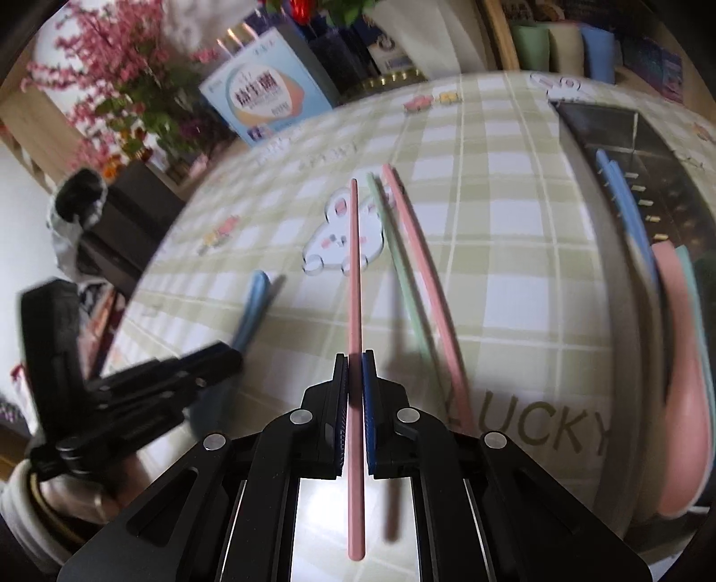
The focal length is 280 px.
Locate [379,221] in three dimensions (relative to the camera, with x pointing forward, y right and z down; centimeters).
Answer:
(20.2, 2.0, -5.7)

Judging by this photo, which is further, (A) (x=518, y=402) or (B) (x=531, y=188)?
(B) (x=531, y=188)

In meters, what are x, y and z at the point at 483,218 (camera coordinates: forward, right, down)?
(0.161, 0.085, -0.052)

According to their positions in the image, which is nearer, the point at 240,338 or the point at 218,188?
the point at 240,338

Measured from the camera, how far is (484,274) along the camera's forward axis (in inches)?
5.61

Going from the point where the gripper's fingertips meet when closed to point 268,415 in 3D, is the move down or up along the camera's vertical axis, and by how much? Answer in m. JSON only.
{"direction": "down", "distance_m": 0.039}

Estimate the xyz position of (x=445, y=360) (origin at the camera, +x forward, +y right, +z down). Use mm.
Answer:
(131, 46, 31)

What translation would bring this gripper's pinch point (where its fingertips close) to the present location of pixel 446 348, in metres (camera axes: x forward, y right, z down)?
(0.003, 0.046, -0.011)

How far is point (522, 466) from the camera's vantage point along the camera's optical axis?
5.2 cm

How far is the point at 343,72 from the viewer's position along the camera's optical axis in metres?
0.487

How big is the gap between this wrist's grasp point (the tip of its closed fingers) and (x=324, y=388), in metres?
0.035

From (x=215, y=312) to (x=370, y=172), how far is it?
0.659 feet

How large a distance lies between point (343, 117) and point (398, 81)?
22.8cm

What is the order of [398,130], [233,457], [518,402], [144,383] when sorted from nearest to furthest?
[233,457]
[518,402]
[144,383]
[398,130]

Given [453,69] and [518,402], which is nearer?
[518,402]

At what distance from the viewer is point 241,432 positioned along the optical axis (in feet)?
0.534

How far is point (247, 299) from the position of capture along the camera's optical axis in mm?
230

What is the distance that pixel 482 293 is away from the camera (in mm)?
138

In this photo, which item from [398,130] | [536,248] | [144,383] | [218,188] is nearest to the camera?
[536,248]

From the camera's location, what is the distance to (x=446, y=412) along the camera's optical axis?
0.385ft

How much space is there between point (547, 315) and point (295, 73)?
0.580 meters

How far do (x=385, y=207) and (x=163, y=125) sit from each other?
103.0 centimetres

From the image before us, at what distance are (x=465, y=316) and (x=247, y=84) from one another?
0.629 metres

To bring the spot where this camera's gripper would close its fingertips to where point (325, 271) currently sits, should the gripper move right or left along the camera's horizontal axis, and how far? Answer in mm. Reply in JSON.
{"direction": "left", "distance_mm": 22}

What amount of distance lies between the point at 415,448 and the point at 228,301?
226mm

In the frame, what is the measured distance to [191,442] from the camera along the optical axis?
0.179 metres

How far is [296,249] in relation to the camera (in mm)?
232
